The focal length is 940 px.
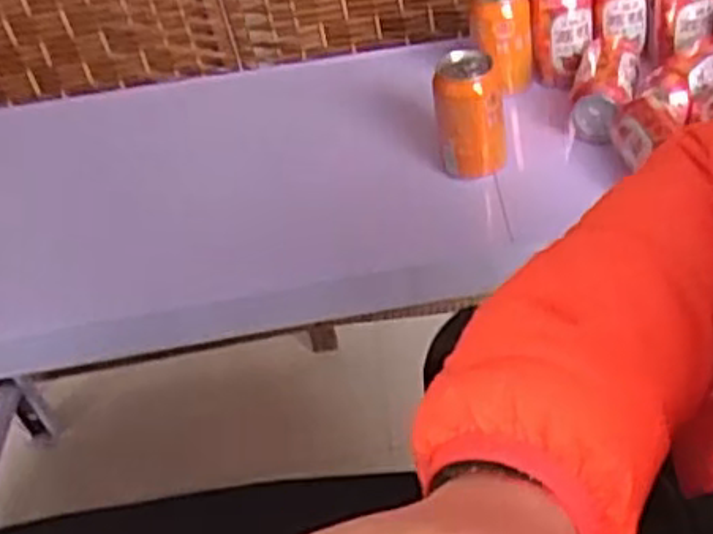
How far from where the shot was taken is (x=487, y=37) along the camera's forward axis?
100.9 cm

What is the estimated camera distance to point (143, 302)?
126.3 centimetres

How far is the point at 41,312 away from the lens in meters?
1.27

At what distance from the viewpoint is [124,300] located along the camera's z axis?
126.3 cm

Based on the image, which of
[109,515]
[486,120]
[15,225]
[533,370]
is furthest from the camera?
[15,225]

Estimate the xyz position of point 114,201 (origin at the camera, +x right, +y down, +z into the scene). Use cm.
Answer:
(-29.0, -8.0, 123.4)

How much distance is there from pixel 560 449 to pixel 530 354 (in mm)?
37

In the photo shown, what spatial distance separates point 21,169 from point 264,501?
0.75 metres

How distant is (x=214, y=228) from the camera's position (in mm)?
1228

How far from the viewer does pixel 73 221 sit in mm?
1247

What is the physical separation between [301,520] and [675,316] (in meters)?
0.35

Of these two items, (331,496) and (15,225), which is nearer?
(331,496)

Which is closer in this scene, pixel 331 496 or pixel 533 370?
pixel 533 370

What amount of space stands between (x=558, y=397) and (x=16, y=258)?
3.489ft

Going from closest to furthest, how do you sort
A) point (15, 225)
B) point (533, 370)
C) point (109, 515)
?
point (533, 370)
point (109, 515)
point (15, 225)

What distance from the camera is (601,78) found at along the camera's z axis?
930 millimetres

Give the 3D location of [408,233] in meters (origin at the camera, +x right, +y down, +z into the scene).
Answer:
(0.069, -0.041, 1.172)

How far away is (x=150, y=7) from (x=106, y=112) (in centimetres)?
14.5

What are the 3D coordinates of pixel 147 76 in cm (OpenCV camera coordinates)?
(-25.9, -24.3, 127.9)

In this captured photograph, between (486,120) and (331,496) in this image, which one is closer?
(331,496)

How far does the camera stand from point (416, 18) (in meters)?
1.25

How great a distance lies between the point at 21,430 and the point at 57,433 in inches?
2.00

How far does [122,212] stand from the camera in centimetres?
123.7
